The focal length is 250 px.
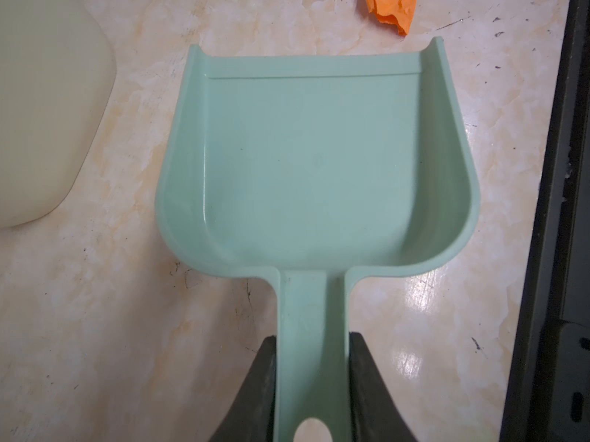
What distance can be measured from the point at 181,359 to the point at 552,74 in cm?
35.4

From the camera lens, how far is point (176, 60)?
0.22 meters

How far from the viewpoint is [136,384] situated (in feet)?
0.60

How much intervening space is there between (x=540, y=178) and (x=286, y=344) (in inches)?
8.70

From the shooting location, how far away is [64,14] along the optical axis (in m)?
0.18

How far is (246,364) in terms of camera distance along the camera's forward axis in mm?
177

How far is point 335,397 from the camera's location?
0.227ft

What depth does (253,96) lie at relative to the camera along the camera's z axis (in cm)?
14.4

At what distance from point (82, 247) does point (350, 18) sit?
28.5 centimetres

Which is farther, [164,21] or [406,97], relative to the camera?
[164,21]

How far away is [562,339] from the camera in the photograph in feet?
0.52

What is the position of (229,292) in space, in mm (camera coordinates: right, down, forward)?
(-47, 48, 185)

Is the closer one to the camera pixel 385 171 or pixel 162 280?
pixel 385 171

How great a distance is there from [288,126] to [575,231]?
0.701 feet

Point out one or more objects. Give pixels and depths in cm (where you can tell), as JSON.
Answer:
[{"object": "teal dustpan", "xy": [315, 164], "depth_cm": 13.3}, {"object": "orange scrap", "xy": [392, 11]}]

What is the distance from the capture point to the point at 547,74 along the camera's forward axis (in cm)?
18.8

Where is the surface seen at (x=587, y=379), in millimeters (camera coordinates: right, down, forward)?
(195, 99, 158)

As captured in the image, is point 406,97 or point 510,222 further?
point 510,222
